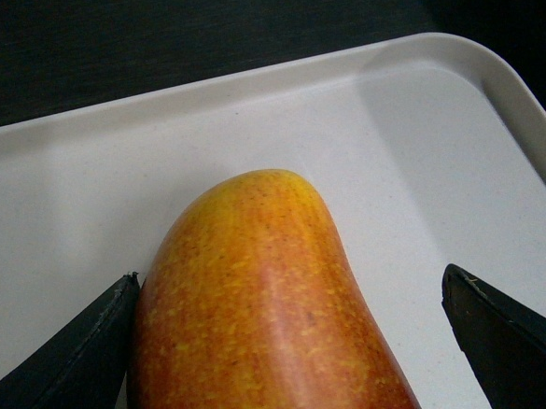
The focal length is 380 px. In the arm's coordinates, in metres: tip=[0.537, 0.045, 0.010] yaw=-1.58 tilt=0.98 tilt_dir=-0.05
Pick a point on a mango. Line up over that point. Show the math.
Mango: at (267, 306)
Where the gripper would land: (288, 278)
Gap right in the picture ≈ -0.008 m
Gap up in the picture ≈ -0.011 m
Picture right, in the arm's axes = (cos(yaw), sin(yaw)) = (cos(-1.58), sin(-1.58)) = (-0.009, -1.000)
Picture up, in the arm's axes = (-sin(yaw), cos(yaw)) = (1.000, -0.009)
Move = gap right × picture right + gap up × picture up = -0.008 × (-0.009, -1.000) + (-0.011) × (1.000, -0.009) = (-0.011, 0.008) m
Goal = tip + move = (0.537, 0.045) + (-0.011, 0.008) = (0.526, 0.053) m
Distance to move = √((-0.011)² + 0.008²) = 0.014 m
Already lined up (within 0.02 m)? 0.014 < 0.02, so yes
